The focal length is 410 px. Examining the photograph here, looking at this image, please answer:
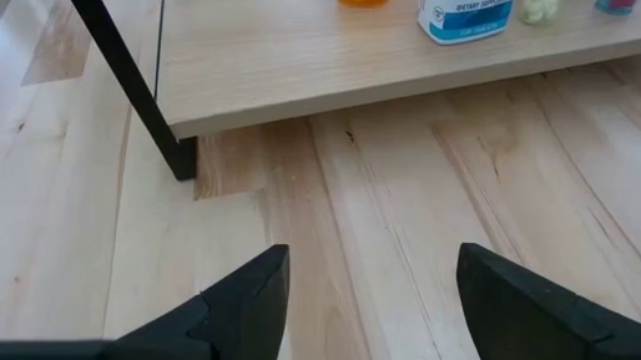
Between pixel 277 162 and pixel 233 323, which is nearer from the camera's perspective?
pixel 233 323

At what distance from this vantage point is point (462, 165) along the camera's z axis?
24.7 centimetres

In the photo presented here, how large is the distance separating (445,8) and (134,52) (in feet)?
0.824

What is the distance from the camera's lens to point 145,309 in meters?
0.204

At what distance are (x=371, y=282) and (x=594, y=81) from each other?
0.227 metres

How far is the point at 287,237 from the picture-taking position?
225 millimetres

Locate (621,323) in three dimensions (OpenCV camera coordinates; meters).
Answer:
(0.048, 0.023, 0.061)

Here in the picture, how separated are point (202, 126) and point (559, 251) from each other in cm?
20.1

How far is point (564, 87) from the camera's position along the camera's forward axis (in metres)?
0.284

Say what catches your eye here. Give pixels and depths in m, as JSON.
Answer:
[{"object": "shelf", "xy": [434, 52], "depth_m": 0.244}]

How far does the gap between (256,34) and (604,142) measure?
0.233 meters

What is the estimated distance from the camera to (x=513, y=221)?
0.219 m

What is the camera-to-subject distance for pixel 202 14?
29.0cm

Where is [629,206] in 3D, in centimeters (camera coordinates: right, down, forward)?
(17.4, 1.5, 21.8)

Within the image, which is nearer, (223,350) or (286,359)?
(223,350)

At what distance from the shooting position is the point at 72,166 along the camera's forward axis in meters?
0.270

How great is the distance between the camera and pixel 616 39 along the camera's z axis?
0.790ft

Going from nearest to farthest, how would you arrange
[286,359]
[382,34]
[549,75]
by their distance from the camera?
[286,359] < [382,34] < [549,75]
